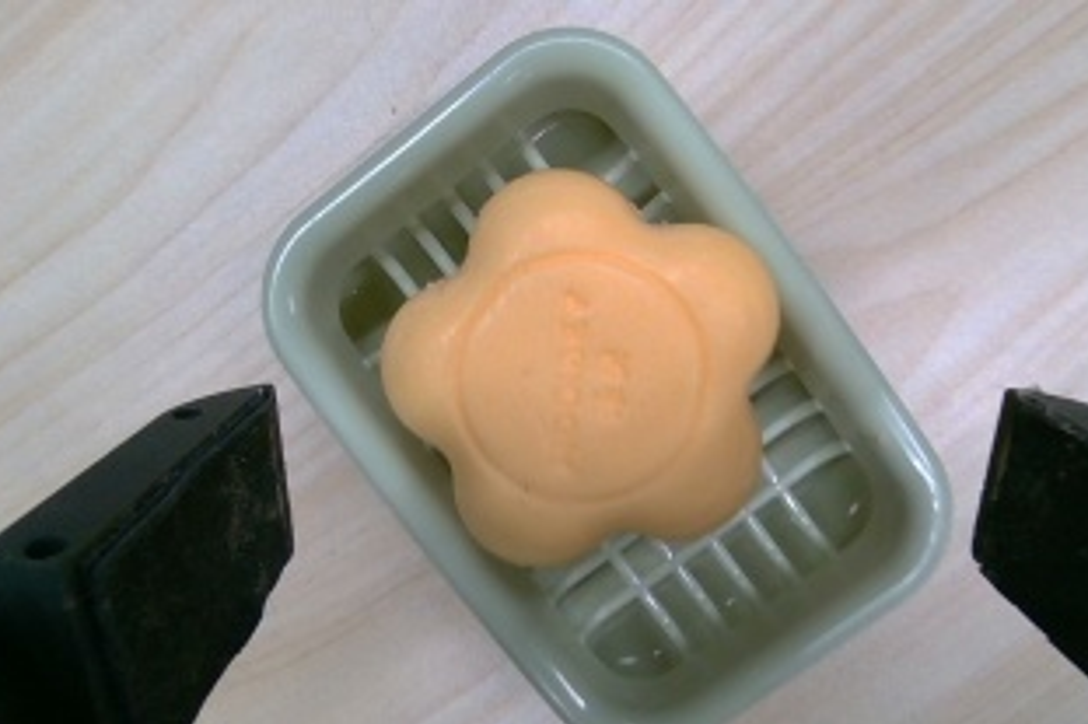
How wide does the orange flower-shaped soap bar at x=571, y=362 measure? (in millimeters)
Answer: Roughly 60 mm
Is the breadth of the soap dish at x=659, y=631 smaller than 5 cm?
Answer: Nope
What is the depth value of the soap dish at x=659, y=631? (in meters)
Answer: Roughly 0.156 m
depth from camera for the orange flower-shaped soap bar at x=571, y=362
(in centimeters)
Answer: Roughly 11.4 cm
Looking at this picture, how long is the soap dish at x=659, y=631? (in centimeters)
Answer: Roughly 11.9 cm
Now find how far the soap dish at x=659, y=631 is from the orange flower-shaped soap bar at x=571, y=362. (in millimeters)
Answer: Roughly 69 mm
